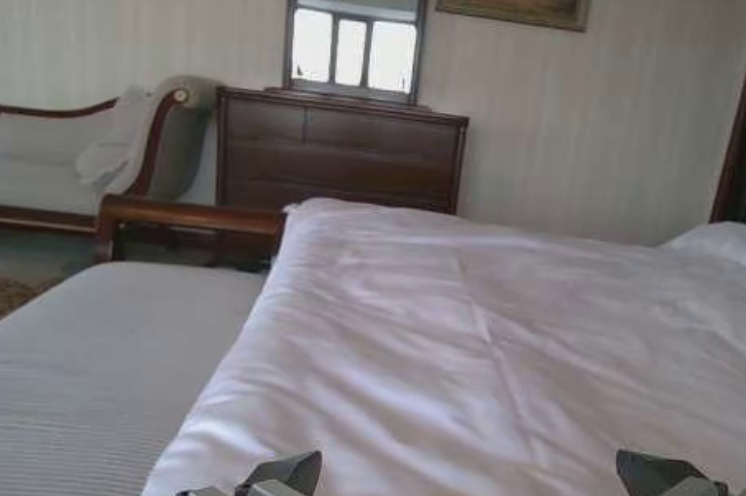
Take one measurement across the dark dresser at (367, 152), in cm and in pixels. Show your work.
Physical size ≈ 112.4 cm
Endpoints: (219, 147), (462, 156)
Size in the image = √((462 − 219)² + (156 − 147)²) = 243 px
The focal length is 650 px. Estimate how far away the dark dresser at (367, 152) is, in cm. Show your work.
Depth = focal length × physical size ÷ size in the image = 650 × 112.4 ÷ 243 = 300.7 cm
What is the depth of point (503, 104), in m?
3.482
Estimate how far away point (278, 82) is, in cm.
333.8
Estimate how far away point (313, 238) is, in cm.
128.7
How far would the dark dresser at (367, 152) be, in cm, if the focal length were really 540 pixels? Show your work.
Depth = focal length × physical size ÷ size in the image = 540 × 112.4 ÷ 243 = 249.8 cm
